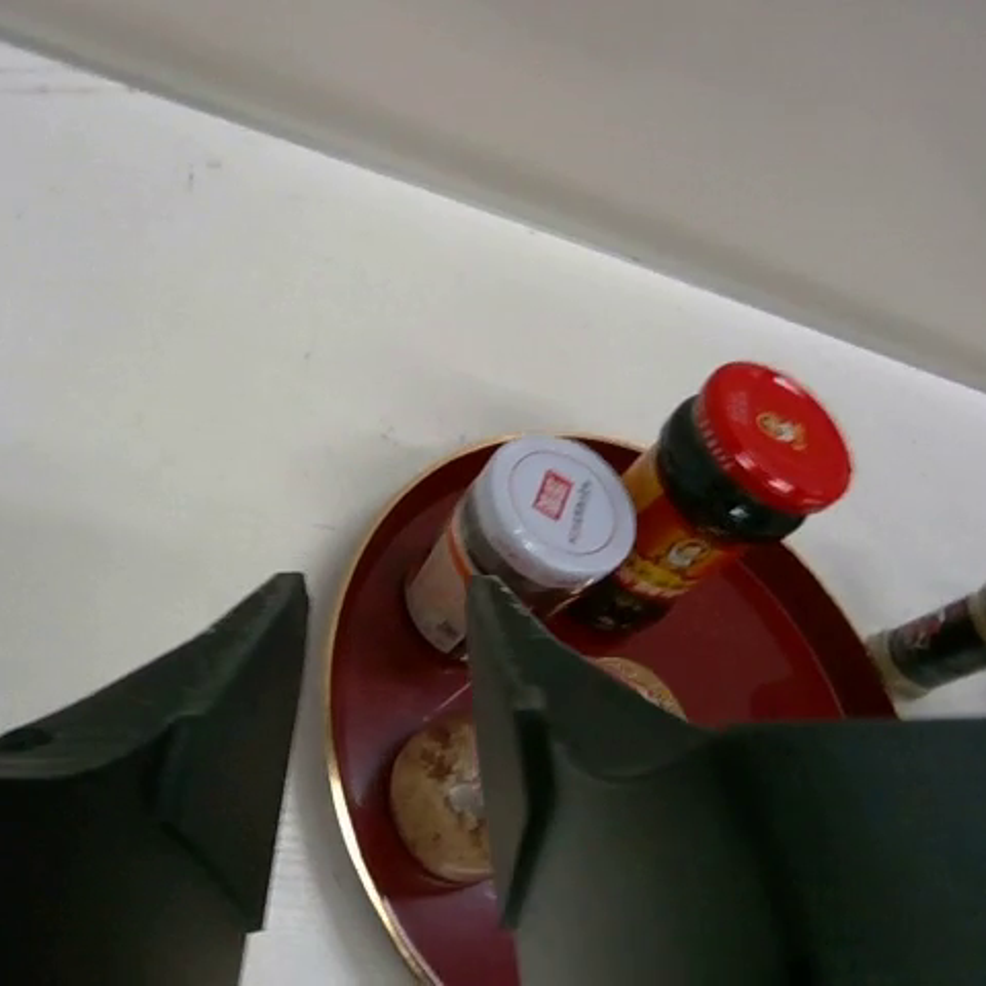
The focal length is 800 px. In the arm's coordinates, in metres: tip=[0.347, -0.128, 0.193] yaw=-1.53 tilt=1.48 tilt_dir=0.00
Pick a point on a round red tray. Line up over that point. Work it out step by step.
Round red tray: at (759, 646)
Where the gripper would land: (207, 813)
Offset right in the image ≈ 0.274 m
Offset up in the image ≈ 0.104 m
Image right, in the arm's axes = (cos(yaw), sin(yaw)) = (cos(-1.53), sin(-1.53)) = (0.041, -0.999)
Image up, in the arm's axes = (-sin(yaw), cos(yaw)) = (0.999, 0.041)
Move = offset right × image right + offset up × image up = 0.274 × (0.041, -0.999) + 0.104 × (0.999, 0.041) = (0.115, -0.269) m
Goal = tip + move = (0.347, -0.128) + (0.115, -0.269) = (0.462, -0.397) m
Distance to move = √(0.115² + (-0.269)²) = 0.293 m
Lined up before the move (within 0.02 m)? 0.293 ≥ 0.02, so no
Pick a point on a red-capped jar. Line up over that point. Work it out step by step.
Red-capped jar: at (748, 457)
Where the gripper would land: (207, 813)
Offset right in the image ≈ 0.151 m
Offset up in the image ≈ 0.102 m
Image right, in the arm's axes = (cos(yaw), sin(yaw)) = (cos(-1.53), sin(-1.53)) = (0.041, -0.999)
Image up, in the arm's axes = (-sin(yaw), cos(yaw)) = (0.999, 0.041)
Move = offset right × image right + offset up × image up = 0.151 × (0.041, -0.999) + 0.102 × (0.999, 0.041) = (0.108, -0.147) m
Goal = tip + move = (0.347, -0.128) + (0.108, -0.147) = (0.455, -0.275) m
Distance to move = √(0.108² + (-0.147)²) = 0.182 m
Lined up before the move (within 0.02 m)? 0.182 ≥ 0.02, so no
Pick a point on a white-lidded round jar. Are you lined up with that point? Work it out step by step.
White-lidded round jar: at (543, 518)
Where the gripper would land: (207, 813)
Offset right in the image ≈ 0.090 m
Offset up in the image ≈ 0.086 m
Image right, in the arm's axes = (cos(yaw), sin(yaw)) = (cos(-1.53), sin(-1.53)) = (0.041, -0.999)
Image up, in the arm's axes = (-sin(yaw), cos(yaw)) = (0.999, 0.041)
Move = offset right × image right + offset up × image up = 0.090 × (0.041, -0.999) + 0.086 × (0.999, 0.041) = (0.090, -0.086) m
Goal = tip + move = (0.347, -0.128) + (0.090, -0.086) = (0.437, -0.214) m
Distance to move = √(0.090² + (-0.086)²) = 0.124 m
Lined up (within 0.02 m)? 0.124 ≥ 0.02, so no
